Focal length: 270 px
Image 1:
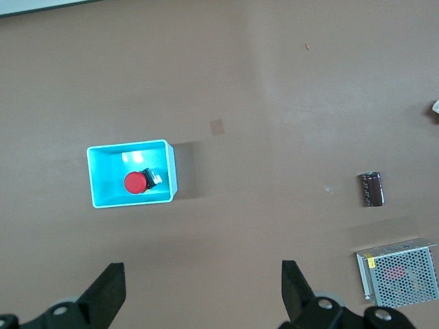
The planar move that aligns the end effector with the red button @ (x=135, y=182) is 5.4 inches to the left and 0.4 inches up.
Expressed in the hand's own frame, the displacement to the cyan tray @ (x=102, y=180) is 8.3 inches to the left, 0.3 inches up and 13.1 inches forward.
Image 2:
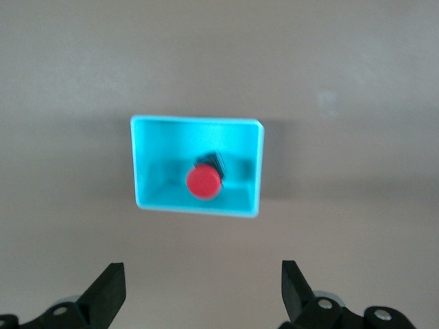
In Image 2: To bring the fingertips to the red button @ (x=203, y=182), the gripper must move 0.4 inches to the left, 1.3 inches up and 5.2 inches forward.
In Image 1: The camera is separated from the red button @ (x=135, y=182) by 17.8 inches.
